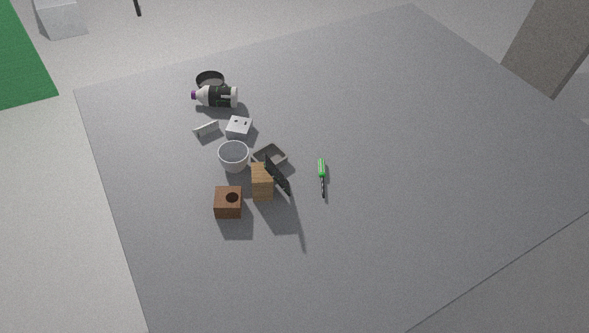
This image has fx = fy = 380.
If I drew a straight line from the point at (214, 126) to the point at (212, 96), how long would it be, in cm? 10.9
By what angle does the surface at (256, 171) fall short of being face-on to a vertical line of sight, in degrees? 0
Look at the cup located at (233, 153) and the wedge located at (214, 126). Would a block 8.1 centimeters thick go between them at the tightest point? Yep.
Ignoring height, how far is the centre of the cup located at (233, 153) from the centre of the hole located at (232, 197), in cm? 15.0
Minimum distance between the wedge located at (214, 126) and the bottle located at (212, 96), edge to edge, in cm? 5.5
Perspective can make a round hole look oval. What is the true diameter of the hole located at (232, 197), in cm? 3.4
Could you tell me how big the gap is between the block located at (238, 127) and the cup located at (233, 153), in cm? 6.6
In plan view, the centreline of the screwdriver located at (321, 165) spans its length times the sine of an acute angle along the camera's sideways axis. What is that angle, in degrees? 4
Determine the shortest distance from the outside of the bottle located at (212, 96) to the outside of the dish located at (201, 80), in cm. 1.2
